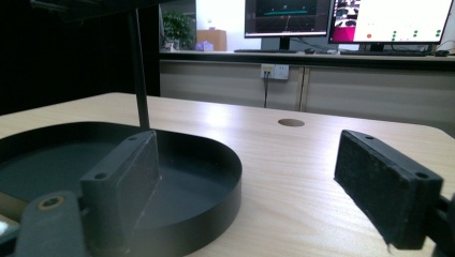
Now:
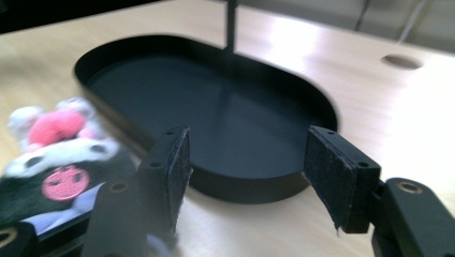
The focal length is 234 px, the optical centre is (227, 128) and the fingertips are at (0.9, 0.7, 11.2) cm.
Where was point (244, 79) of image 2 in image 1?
[161, 151]
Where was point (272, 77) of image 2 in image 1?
[185, 144]
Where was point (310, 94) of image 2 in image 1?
[218, 152]
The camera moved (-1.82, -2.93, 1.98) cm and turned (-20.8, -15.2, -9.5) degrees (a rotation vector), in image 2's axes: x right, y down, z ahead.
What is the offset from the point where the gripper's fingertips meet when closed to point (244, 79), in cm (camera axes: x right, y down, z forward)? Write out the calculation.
Same point in image 1: (161, 151)
Lens distortion: small
Corrected for the turn = (161, 151) rotated by (20.8, 15.2, 9.5) degrees = (228, 59)
Disparity in y = 59 - 79 = -20 px
Pixels from centre = 59 - 128 = -69 px
Depth = (focal length * move down - pixels from centre * move ahead) / disparity = (234 * (-2.93) - (-69) * 1.98) / (-20) = (-685.62 - (-136.62)) / (-20) = -549 / (-20) = 27.4 cm
Right of the camera = (x - centre x) * depth / focal length = (244 - 227) * 27.4 / 234 = 2.0 cm
Down from the camera = (y - centre y) * depth / focal length = (79 - 128) * 27.4 / 234 = -5.7 cm
From the fingertips = (right, down, depth) - fingertips = (2.0, -5.7, 27.4) - (0.9, 0.7, 11.2) = (1.1, -6.4, 16.2) cm
Is that point where the fingertips would close? no
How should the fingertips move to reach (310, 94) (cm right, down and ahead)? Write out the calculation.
Same point in image 1: (218, 152)
Lens distortion: small
Corrected for the turn = (218, 152) rotated by (20.8, 15.2, 9.5) degrees = (285, 68)
Disparity in y = 68 - 94 = -26 px
Pixels from centre = 68 - 128 = -60 px
Depth = (focal length * move down - pixels from centre * move ahead) / disparity = (234 * (-2.93) - (-60) * 1.98) / (-26) = (-685.62 - (-118.8)) / (-26) = -566.82 / (-26) = 21.8 cm
Right of the camera = (x - centre x) * depth / focal length = (310 - 227) * 21.8 / 234 = 7.7 cm
Down from the camera = (y - centre y) * depth / focal length = (94 - 128) * 21.8 / 234 = -3.2 cm
From the fingertips = (right, down, depth) - fingertips = (7.7, -3.2, 21.8) - (0.9, 0.7, 11.2) = (6.8, -3.9, 10.6) cm
Is that point where the fingertips would close? no
